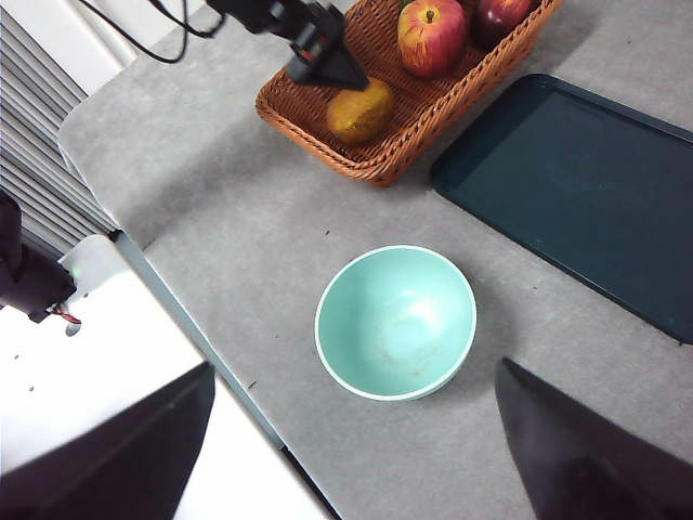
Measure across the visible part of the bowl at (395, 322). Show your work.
Actual span ~ 12.1 cm
Edges: (314, 323), (475, 323)
Apparent span = 475 - 314 = 161 px
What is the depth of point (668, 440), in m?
0.317
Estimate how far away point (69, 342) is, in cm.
50.5
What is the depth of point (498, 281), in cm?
40.4
